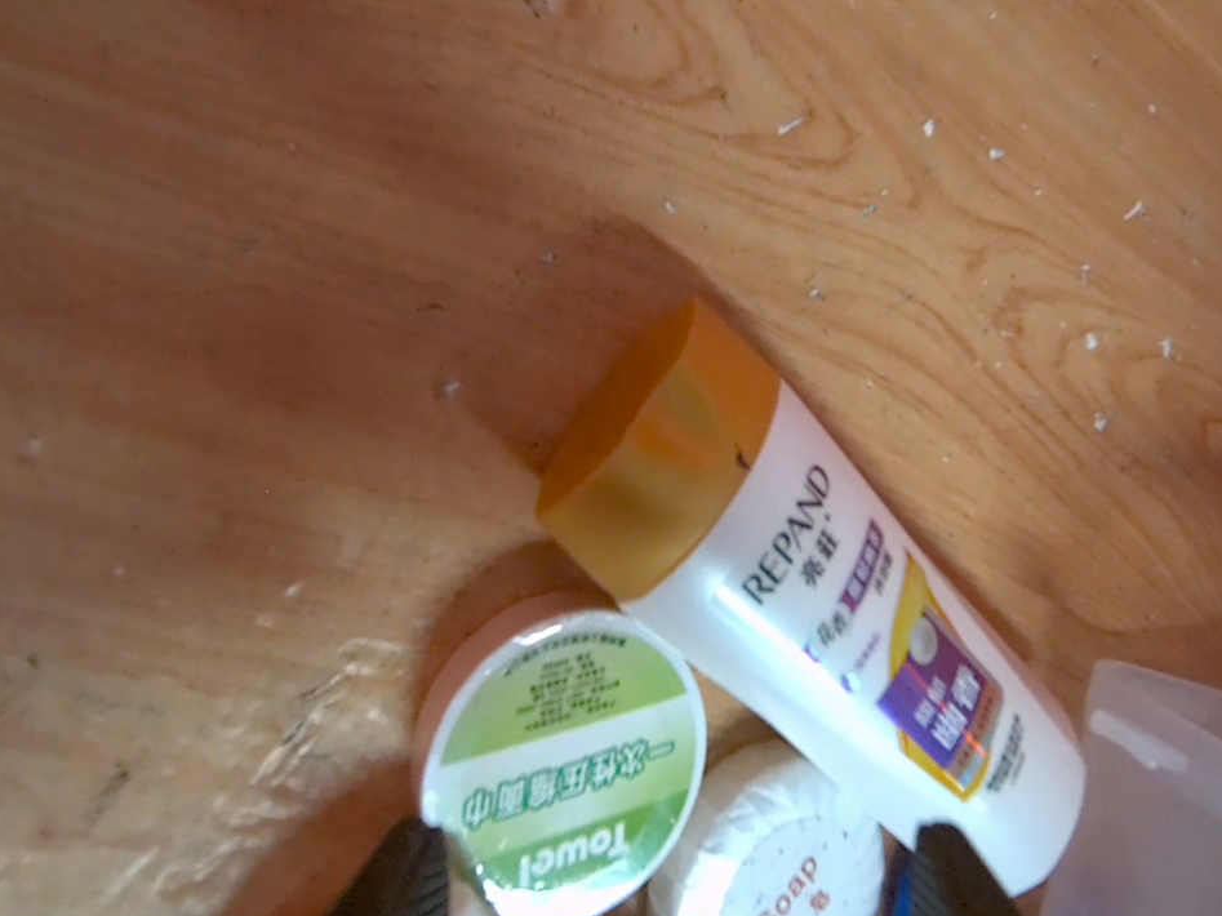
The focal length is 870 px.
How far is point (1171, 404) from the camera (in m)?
0.210
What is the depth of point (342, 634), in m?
0.124
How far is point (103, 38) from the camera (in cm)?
10.8
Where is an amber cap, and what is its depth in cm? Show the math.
Position in the image: (665, 436)
Edge pixels: (573, 557), (746, 342)
Span in pixels = sqrt((746 - 573)^2 + (557 - 342)^2) = 276 px
True span: about 3.9 cm
Depth = focal length * true span / span in pixels = 870 * 3.9 / 276 = 12.3 cm
